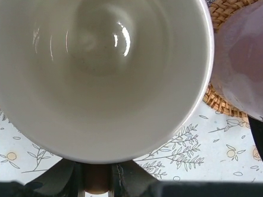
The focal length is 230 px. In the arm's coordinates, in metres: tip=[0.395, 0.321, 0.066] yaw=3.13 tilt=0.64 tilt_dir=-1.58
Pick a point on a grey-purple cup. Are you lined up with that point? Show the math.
Grey-purple cup: pixel (251, 57)
Spot straight below the gripper: (97, 143)
Gap right in the picture: about 0.084 m
Gap up in the picture: about 0.053 m
Picture right, in the arm's axes = (cos(yaw), sin(yaw)) = (cos(3.13), sin(3.13)) = (-1.000, 0.012)
Picture up, in the arm's axes = (-sin(yaw), cos(yaw)) = (-0.012, -1.000)
Move = gap right * picture right + gap up * picture up = 0.084 * (-1.000, 0.012) + 0.053 * (-0.012, -1.000) = (-0.085, -0.052) m
New position = tip + move = (0.395, 0.321) + (-0.085, -0.052) = (0.310, 0.269) m
Distance to move = sqrt((-0.085)^2 + (-0.052)^2) = 0.100 m
Lined up (within 0.02 m)? 0.100 >= 0.02, so no
